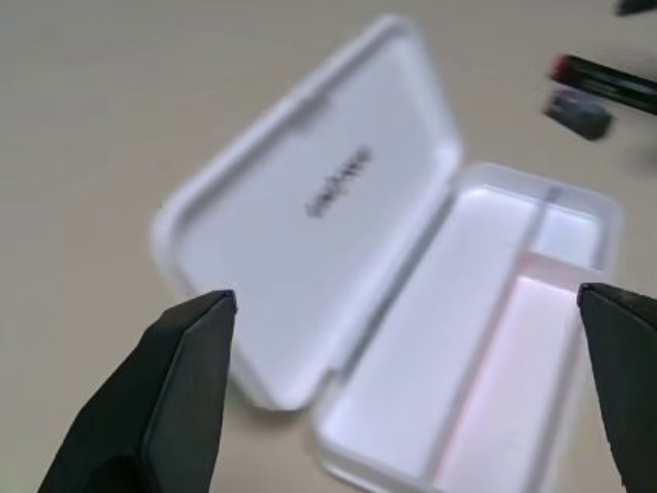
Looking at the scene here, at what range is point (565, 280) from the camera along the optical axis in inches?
11.13

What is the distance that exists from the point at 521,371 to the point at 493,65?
281 millimetres

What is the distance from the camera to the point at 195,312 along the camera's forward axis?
108 millimetres

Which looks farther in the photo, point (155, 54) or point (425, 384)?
point (155, 54)

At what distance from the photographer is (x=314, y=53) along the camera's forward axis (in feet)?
1.484

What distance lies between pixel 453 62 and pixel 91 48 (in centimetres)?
25.6

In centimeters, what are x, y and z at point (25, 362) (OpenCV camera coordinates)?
(-11.6, 4.5, 23.7)

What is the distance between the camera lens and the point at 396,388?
24.2 centimetres

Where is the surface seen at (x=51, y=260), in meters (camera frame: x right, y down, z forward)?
(-0.123, 0.006, 0.280)

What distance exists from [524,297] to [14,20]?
421 mm

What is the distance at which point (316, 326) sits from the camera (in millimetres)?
249

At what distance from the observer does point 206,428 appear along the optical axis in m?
0.103

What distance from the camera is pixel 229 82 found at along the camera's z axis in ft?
1.349

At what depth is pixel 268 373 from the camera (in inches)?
8.94

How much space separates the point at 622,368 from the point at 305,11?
0.462 metres

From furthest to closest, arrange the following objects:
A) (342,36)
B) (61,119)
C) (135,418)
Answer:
1. (342,36)
2. (61,119)
3. (135,418)

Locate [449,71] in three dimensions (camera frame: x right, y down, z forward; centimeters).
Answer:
(8.6, -12.4, 44.1)

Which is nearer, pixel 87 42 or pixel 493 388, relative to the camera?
pixel 493 388

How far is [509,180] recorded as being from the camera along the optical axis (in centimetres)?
34.8

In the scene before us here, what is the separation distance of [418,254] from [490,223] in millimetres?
48

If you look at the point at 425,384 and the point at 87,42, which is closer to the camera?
the point at 425,384

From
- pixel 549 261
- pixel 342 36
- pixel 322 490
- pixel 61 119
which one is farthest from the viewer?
pixel 342 36

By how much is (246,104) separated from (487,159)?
152 mm
